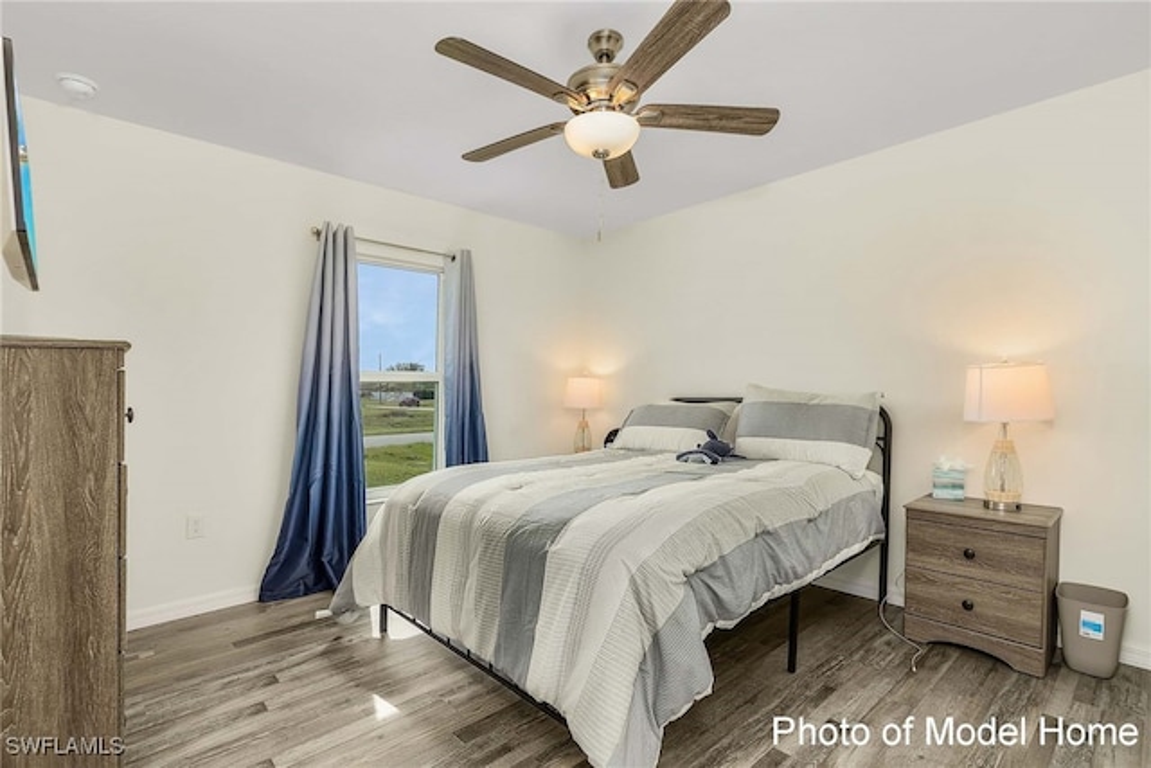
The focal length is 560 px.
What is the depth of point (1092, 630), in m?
2.230
